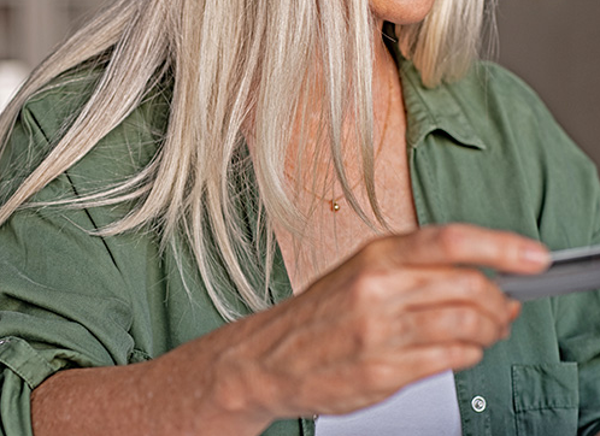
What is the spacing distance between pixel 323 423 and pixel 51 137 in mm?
376

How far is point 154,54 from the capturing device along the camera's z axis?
141 centimetres

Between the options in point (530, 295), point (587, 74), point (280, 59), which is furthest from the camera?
point (587, 74)

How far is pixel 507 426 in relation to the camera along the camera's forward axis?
147 centimetres

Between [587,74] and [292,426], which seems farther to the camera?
[587,74]

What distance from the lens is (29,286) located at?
1.22 meters

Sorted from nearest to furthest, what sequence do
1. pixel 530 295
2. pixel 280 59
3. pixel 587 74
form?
1. pixel 530 295
2. pixel 280 59
3. pixel 587 74

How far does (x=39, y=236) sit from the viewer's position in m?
1.28

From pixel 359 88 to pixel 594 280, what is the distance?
60 cm

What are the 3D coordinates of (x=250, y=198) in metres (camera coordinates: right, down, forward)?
(-0.05, -0.02, 1.42)

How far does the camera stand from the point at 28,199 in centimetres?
130

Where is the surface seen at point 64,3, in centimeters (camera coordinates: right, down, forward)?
(-123, -112, 754)

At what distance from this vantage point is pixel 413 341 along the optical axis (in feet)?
2.74

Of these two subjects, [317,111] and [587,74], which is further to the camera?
[587,74]

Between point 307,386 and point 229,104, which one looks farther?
point 229,104

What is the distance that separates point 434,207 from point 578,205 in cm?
18

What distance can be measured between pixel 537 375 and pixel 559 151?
0.93 ft

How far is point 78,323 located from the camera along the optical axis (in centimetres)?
120

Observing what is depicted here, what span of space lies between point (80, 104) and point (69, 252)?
0.19 metres

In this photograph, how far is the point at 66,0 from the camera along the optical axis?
755 centimetres

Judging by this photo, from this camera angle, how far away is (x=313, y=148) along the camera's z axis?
148 cm

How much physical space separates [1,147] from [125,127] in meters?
0.14

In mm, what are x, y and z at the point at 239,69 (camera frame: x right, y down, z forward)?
(-58, -142, 1397)
